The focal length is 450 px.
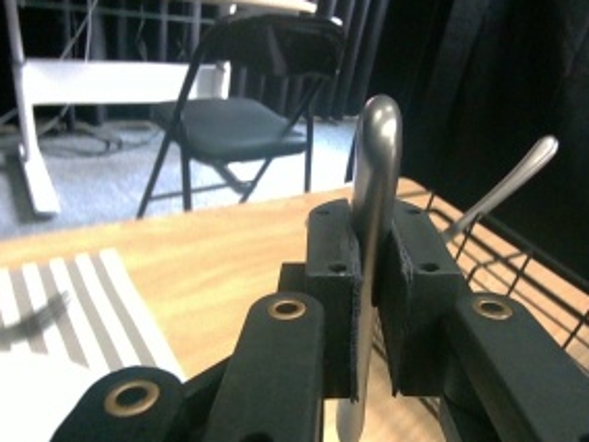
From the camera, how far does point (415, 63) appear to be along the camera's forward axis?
1.427 meters

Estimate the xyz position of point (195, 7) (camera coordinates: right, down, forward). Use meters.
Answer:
(-0.404, -0.885, 1.881)

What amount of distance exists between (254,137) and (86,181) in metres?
0.835

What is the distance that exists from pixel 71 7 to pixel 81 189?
0.643 m

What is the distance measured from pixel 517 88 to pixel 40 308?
56.02 inches

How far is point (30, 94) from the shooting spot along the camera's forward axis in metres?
1.635

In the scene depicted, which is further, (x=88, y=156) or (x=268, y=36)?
(x=88, y=156)

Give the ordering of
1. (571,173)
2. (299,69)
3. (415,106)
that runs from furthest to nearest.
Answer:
1. (415,106)
2. (571,173)
3. (299,69)

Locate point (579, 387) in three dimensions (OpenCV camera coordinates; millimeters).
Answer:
(35, 21, 53)

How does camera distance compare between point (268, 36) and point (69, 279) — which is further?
point (268, 36)

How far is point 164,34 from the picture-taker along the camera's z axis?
1871mm

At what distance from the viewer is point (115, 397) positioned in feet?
0.186

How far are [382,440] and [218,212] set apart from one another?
0.339 meters

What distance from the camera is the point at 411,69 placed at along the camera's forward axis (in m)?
1.442

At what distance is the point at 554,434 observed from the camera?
0.154 feet

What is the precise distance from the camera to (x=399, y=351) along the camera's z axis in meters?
0.081

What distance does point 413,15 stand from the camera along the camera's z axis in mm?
1377
